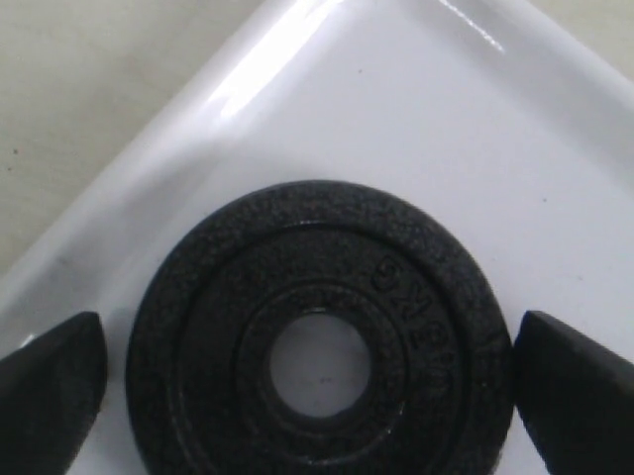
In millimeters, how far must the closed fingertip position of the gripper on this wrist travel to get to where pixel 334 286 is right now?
18

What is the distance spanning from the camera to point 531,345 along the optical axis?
0.111 meters

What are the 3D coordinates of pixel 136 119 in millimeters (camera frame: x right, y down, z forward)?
(-49, -27, 136)

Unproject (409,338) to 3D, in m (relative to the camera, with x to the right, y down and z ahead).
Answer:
(0.022, 0.028, 0.113)

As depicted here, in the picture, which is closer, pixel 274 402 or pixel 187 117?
pixel 274 402

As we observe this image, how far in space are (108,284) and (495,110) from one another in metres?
0.114

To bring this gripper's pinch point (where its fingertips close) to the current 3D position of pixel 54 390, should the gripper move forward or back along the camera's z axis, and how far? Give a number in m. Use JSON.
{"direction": "back", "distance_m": 0.023}

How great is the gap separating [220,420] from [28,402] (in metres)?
0.039

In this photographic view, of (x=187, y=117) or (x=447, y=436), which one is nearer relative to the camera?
(x=447, y=436)

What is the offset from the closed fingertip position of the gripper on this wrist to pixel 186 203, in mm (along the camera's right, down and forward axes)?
(-34, -35, 12)

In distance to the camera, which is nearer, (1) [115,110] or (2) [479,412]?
(2) [479,412]

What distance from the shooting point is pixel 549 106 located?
136mm

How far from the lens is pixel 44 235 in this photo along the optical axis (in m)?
0.130

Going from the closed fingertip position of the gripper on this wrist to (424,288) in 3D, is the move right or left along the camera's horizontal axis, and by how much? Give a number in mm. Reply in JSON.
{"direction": "right", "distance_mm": 26}

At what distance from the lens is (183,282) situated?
4.43 inches

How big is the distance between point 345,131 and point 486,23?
5.0 cm

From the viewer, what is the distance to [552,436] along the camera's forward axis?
10.3 centimetres

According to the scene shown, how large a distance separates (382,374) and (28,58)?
129 mm

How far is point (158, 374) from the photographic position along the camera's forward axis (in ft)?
0.361

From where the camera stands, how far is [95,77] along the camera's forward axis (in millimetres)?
139

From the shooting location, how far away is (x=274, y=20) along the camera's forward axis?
0.137 meters

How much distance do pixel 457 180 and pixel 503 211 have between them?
0.048 feet

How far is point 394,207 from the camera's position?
11.5cm

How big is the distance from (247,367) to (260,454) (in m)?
0.019

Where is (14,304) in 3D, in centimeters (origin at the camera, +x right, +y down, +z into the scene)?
(-7.7, 2.3, 12.6)
